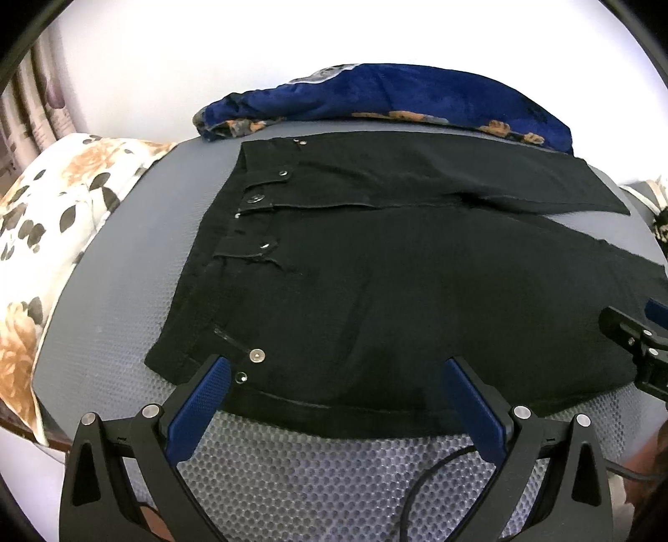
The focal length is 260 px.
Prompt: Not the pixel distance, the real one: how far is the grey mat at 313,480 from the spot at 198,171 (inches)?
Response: 16.7 in

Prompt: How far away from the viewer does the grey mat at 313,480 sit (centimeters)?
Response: 11.5 cm

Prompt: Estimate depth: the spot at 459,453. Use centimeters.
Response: 11.5 cm

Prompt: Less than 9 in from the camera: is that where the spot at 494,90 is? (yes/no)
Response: no

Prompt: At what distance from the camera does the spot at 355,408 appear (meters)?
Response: 0.135 m

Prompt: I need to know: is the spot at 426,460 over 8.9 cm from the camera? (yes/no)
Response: yes

